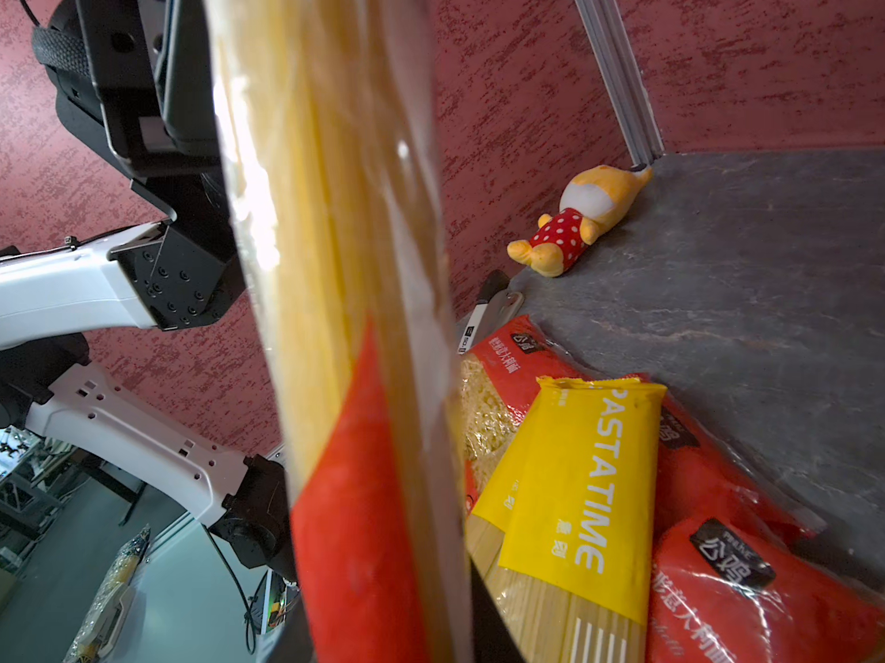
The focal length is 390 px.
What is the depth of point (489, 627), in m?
0.066
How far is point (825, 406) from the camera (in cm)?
28.0
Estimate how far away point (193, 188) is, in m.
0.243
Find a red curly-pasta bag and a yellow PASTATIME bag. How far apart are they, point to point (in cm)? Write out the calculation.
Red curly-pasta bag: pixel (758, 622), depth ≈ 18.9 cm
Yellow PASTATIME bag: pixel (577, 543), depth ≈ 24.7 cm
Difference across the image ≈ 6.1 cm
Depth difference = 24.7 - 18.9 = 5.8 cm
Straight-line distance = √(difference across the image² + depth difference²) = √(6.1² + 5.8²) = 8.4 cm
